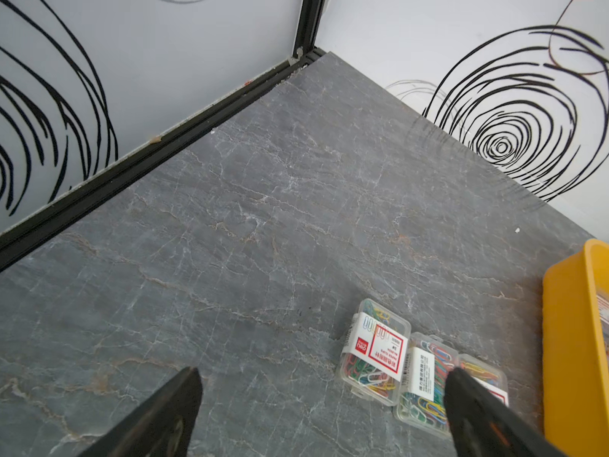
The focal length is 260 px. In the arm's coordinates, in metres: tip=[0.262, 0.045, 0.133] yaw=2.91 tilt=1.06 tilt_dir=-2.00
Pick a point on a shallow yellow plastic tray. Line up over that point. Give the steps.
Shallow yellow plastic tray: pixel (581, 424)
Going straight down, the gripper lands at: (268, 389)
Error right in the image ≈ 0.266 m
Error up in the image ≈ -0.025 m
Image right, in the arm's axes = (cos(yaw), sin(yaw)) = (cos(2.91), sin(2.91)) = (-0.973, 0.230)
Image up, in the arm's axes = (-sin(yaw), cos(yaw)) = (-0.230, -0.973)
Move = error right * image right + error up * image up = 0.266 * (-0.973, 0.230) + (-0.025) * (-0.230, -0.973) = (-0.253, 0.086) m
Goal = tip + move = (0.262, 0.045) + (-0.253, 0.086) = (0.009, 0.131) m
Distance to move = sqrt((-0.253)^2 + 0.086^2) = 0.267 m
Lined up already (within 0.02 m)? 0.267 >= 0.02, so no
